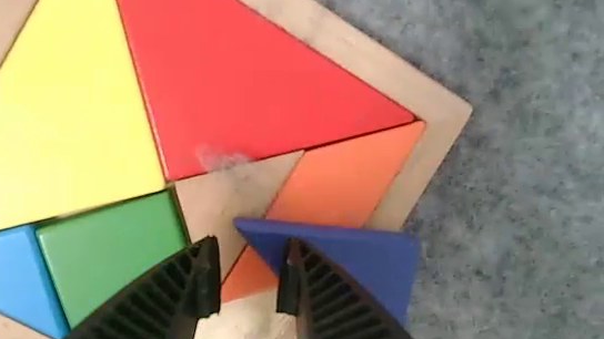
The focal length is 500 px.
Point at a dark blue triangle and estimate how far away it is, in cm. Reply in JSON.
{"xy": [360, 254], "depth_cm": 13.5}
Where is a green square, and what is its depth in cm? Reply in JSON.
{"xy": [110, 243], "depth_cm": 13.2}
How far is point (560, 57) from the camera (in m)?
0.149
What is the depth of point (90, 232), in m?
0.131
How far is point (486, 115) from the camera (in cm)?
14.9
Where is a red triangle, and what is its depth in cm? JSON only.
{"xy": [228, 64], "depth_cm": 13.0}
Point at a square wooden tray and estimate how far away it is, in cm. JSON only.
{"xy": [440, 121], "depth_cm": 13.8}
